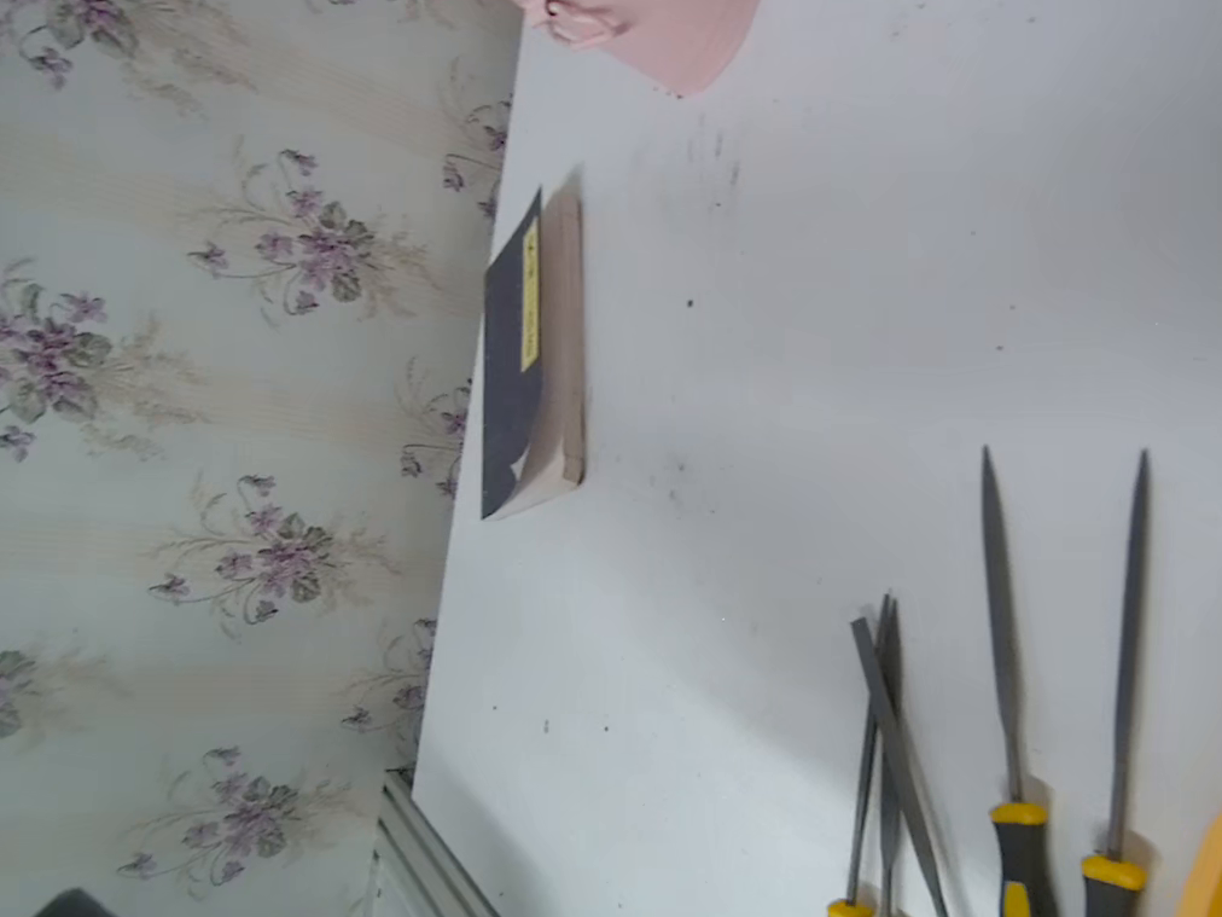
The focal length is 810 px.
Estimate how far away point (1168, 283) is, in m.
0.251
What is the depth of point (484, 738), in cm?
58.5
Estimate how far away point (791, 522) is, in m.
0.366
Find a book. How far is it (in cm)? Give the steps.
Pixel: (535, 355)
Edge pixels: (532, 202), (532, 506)
Apparent size = 506 − 202 = 304 px
Real size ≈ 19.0 cm
Distance = focal length × real size / apparent size = 810 × 19.0 / 304 = 50.6 cm
